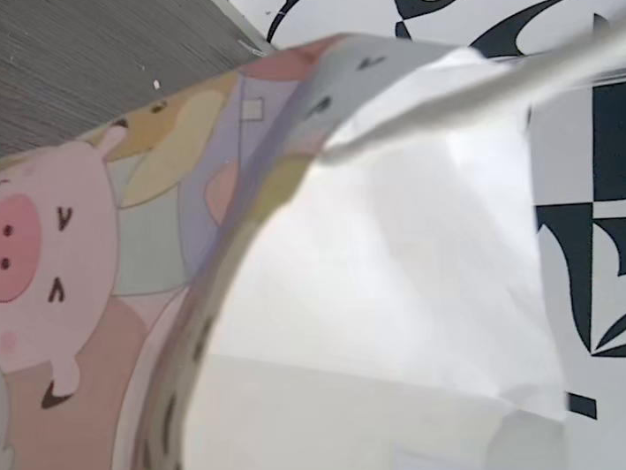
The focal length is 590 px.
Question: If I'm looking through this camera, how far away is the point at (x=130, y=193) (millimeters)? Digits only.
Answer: 137

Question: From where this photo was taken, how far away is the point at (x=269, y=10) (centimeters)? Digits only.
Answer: 66.1

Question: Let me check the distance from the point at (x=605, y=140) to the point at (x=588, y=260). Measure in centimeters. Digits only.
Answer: 12.9

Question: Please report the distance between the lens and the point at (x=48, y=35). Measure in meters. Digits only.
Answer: 0.356

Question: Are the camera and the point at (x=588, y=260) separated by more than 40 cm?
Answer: Yes

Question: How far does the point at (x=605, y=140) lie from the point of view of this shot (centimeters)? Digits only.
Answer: 80.0

